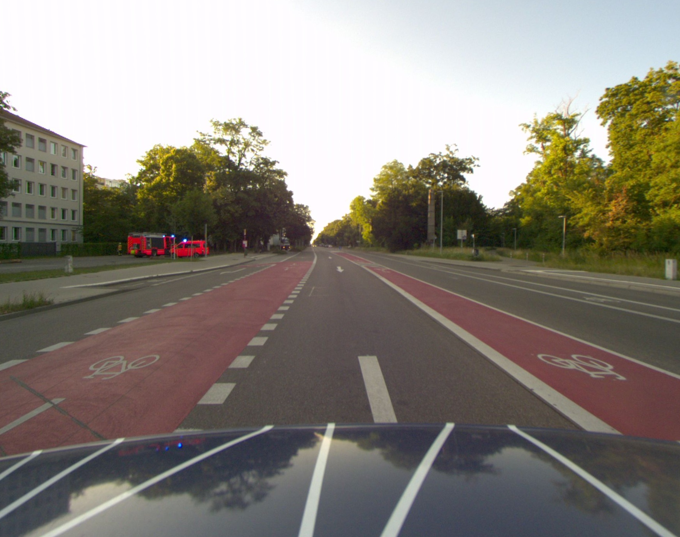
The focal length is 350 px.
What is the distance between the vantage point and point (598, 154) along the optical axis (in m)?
51.7

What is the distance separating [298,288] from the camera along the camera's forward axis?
13.6 m

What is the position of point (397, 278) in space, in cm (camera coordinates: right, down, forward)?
(273, 48, 1707)

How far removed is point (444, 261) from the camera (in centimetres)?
3602

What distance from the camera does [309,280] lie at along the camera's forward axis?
1652 centimetres

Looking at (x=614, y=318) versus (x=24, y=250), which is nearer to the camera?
(x=614, y=318)

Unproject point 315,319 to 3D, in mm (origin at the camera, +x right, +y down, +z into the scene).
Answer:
(-564, 1133, 7958)

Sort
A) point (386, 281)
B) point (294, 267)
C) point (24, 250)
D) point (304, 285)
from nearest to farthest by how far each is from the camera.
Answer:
point (304, 285) < point (386, 281) < point (294, 267) < point (24, 250)

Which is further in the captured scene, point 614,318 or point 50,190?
point 50,190

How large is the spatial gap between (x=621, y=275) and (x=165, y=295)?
915 inches

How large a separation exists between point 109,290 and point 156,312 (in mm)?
5795

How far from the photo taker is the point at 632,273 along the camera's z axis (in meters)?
19.7

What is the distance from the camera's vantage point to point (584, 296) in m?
12.5

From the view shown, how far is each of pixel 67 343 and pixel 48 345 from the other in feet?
0.86

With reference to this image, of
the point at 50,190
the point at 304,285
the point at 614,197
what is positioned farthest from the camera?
the point at 50,190

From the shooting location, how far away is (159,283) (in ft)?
54.1

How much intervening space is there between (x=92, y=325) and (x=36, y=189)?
2188 inches

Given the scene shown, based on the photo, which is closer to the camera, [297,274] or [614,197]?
[297,274]

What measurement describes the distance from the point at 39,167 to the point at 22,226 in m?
8.83

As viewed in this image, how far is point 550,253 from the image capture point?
4143cm

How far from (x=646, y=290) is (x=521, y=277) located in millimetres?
6322

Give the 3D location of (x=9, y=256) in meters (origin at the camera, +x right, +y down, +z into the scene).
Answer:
(-34.31, -1.24, 35.46)

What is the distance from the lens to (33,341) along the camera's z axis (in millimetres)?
6569
